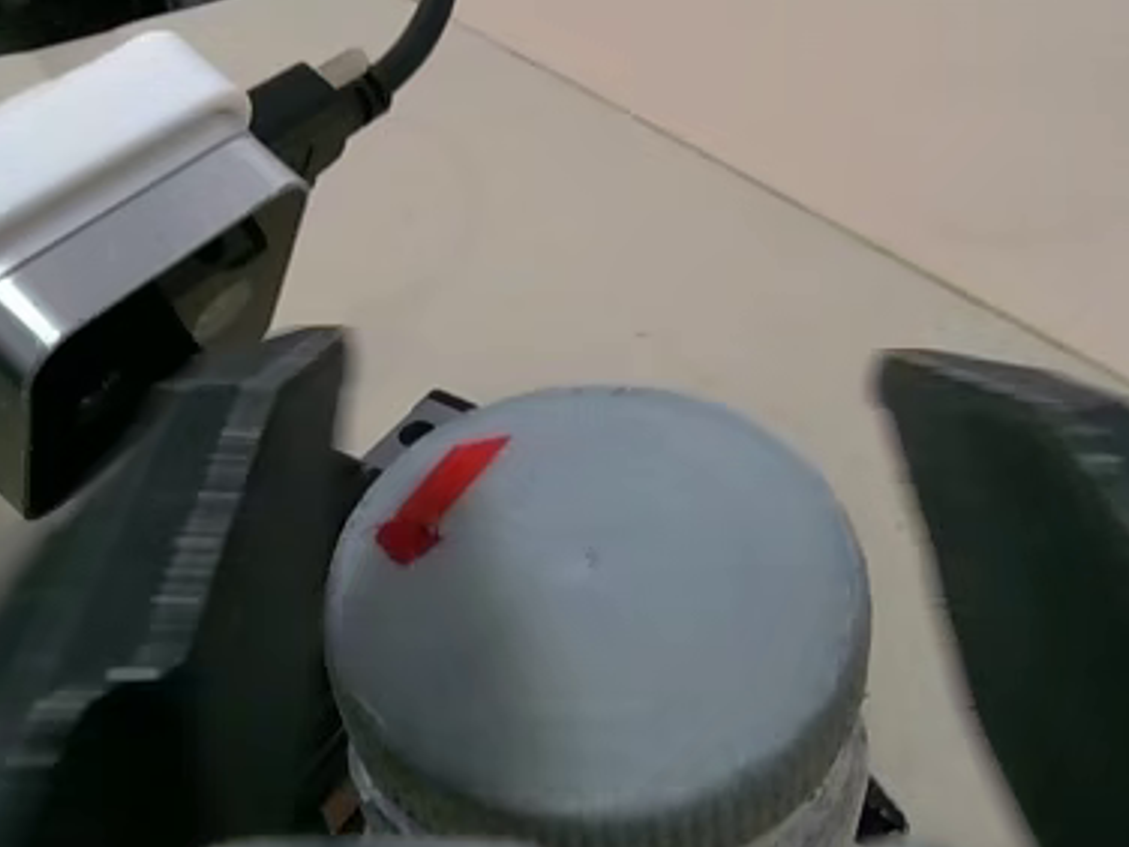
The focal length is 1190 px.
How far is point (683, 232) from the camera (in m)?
0.407
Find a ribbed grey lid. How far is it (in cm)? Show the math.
Position in the image: (611, 671)
Opposite edges: (328, 635), (869, 635)
Size in pixels = 869 - 328 = 541 px
True size ~ 4.3 cm
Depth = focal length * true size / size in pixels = 1190 * 4.3 / 541 = 9.5 cm
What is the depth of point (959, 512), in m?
0.097
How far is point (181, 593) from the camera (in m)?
0.065
